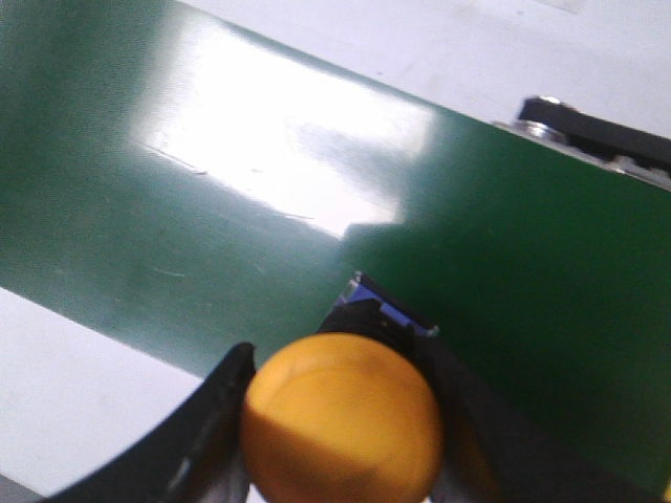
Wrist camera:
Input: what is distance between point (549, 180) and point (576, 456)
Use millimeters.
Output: 157 millimeters
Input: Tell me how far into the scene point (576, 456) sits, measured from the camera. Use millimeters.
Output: 71 millimeters
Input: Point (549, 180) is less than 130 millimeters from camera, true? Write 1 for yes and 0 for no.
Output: 0
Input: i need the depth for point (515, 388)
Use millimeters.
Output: 212 millimeters
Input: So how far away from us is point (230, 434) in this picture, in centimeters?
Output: 8.6 centimeters
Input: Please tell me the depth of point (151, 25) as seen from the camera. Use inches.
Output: 8.9 inches
